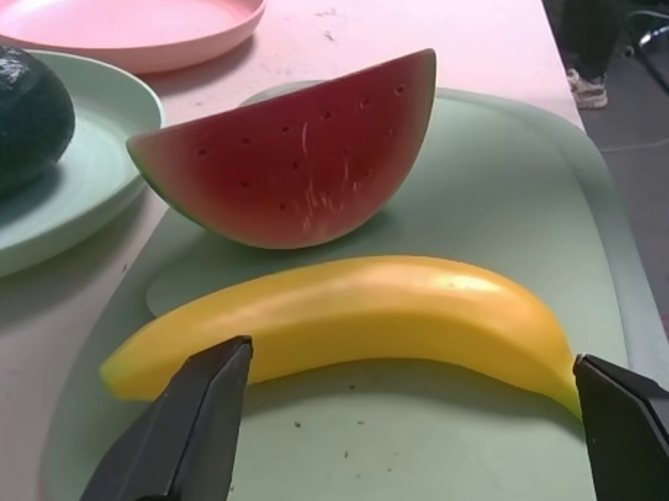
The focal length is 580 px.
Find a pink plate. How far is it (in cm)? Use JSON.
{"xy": [120, 13], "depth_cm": 42.7}
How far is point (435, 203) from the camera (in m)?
0.28
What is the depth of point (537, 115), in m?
0.35
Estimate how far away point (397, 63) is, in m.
0.23
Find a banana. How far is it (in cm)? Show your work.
Location: (366, 319)
Edge pixels: (151, 322), (566, 340)
Size in pixels = √((566 - 151)² + (340 - 322)²) = 415 px
True size ≈ 13.5 cm
Depth = focal length · true size / size in pixels = 580 · 13.5 / 415 = 18.9 cm
